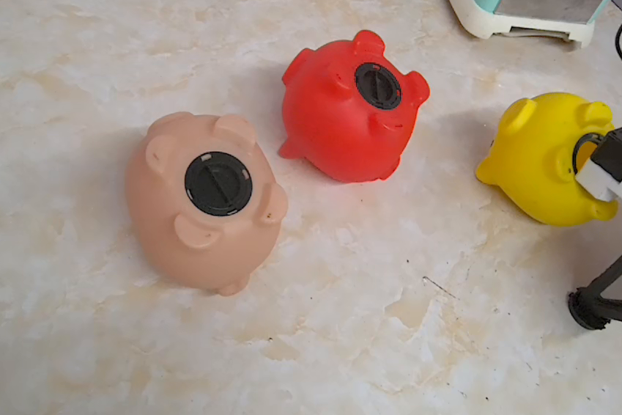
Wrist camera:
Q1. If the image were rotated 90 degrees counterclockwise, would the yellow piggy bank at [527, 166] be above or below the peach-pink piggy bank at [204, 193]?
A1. Above.

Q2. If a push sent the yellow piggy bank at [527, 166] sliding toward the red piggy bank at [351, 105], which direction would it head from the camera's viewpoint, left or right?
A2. Left.

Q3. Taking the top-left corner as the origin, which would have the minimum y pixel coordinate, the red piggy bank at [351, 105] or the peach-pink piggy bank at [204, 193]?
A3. The red piggy bank.

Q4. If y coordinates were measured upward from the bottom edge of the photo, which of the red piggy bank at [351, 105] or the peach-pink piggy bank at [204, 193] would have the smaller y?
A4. The peach-pink piggy bank.

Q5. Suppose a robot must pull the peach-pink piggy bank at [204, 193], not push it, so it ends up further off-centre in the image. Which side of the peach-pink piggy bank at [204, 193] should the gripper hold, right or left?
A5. Left.

